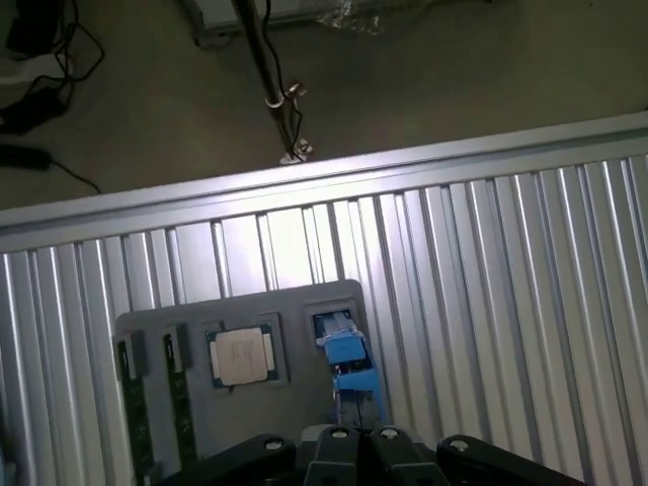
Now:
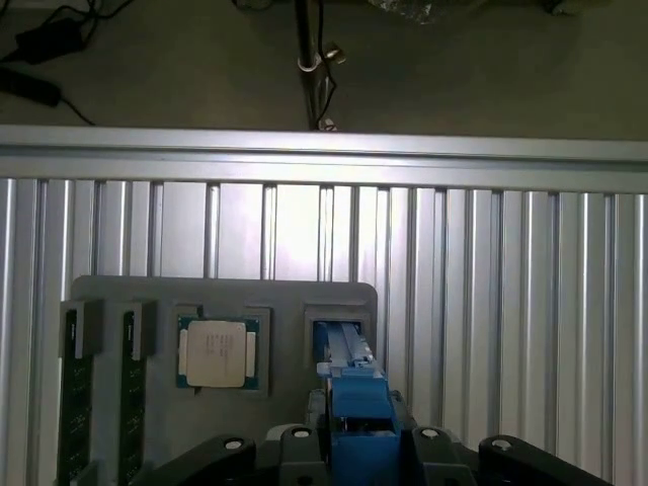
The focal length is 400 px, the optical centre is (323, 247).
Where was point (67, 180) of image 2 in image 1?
[97, 240]
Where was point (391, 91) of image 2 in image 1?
[356, 100]
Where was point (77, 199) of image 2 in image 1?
[108, 253]
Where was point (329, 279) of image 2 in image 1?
[322, 281]
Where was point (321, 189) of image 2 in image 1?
[303, 210]
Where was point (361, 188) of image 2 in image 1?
[335, 204]
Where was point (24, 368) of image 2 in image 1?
[88, 396]
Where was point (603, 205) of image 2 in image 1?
[533, 182]
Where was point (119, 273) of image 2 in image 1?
[153, 307]
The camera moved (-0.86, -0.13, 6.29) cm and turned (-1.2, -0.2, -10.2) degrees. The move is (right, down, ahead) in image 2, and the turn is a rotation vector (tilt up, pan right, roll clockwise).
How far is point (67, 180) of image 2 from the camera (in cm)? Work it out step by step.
In image 1: (97, 240)
Lens distortion: small
With the camera's turn undone = (97, 240) rotated by (1.2, 0.2, 10.2) degrees = (104, 192)
Disparity in x = 104 − 67 = 37 px
Pixels from centre = 104 − 323 = -219 px
Depth = (focal length × move right − pixels from centre × move ahead) / disparity = (400 × (-0.86) − (-219) × 6.29) / 37 = (-344 − (-1377.51)) / 37 = 1033.51 / 37 = 27.9 cm
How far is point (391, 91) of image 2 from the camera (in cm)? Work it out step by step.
In image 1: (356, 100)
Lens distortion: small
With the camera's turn undone = (356, 100) rotated by (1.2, 0.2, 10.2) degrees = (384, 99)
Disparity in y = 99 − 91 = 8 px, too small to triangulate
Depth ≈ 109.0 cm
